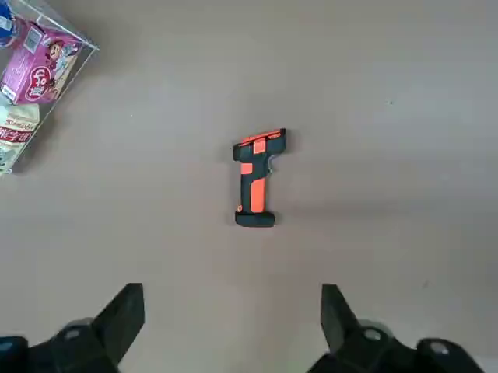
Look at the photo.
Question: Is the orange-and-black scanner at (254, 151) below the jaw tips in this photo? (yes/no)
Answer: No

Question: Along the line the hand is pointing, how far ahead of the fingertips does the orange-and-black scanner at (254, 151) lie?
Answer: 43 centimetres

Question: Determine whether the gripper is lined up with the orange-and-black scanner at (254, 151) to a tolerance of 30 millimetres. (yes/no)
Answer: No

